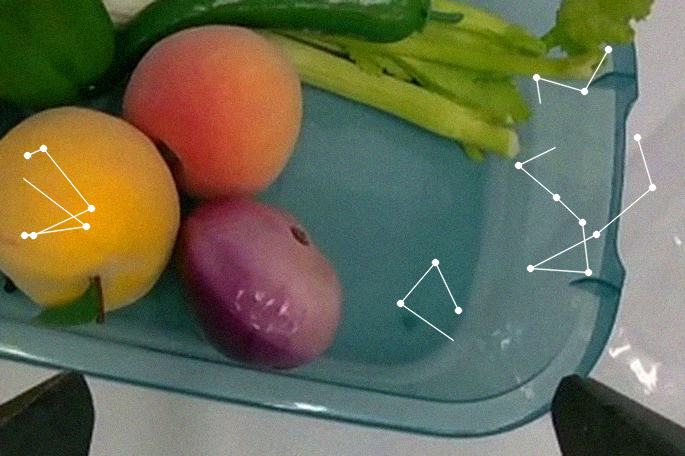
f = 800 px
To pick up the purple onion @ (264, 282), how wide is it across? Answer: 5.5 cm
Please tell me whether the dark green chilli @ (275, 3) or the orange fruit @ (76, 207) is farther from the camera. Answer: the dark green chilli
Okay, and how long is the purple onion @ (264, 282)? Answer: 7.7 cm
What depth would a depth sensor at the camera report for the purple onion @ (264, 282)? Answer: 31.1 cm
